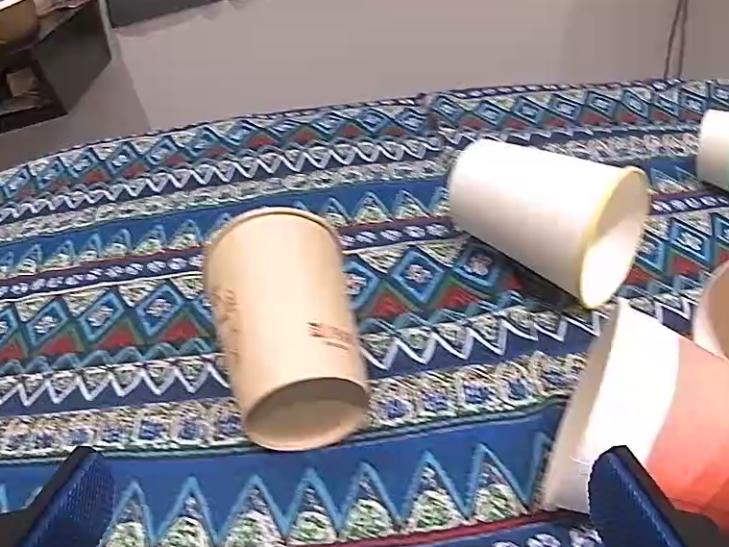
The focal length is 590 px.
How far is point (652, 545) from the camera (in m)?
0.082
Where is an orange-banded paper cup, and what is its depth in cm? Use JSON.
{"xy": [725, 442], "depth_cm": 15.3}
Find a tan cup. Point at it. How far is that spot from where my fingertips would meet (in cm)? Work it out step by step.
Where the fingertips would meet: pixel (346, 439), depth ≈ 13.1 cm
Tan cup: pixel (272, 269), depth ≈ 24.1 cm
Ahead = object depth − fingertip depth = 24.1 − 13.1 = 11.0 cm
Right of the fingertips ≈ -3.0 cm
Down from the fingertips ≈ -4.1 cm
Straight-line distance = √(ahead² + right² + down²) = √(11.0² + (-3.0)² + (-4.1)²) = 12.1 cm
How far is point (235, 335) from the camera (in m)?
0.229
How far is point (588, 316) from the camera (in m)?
0.283
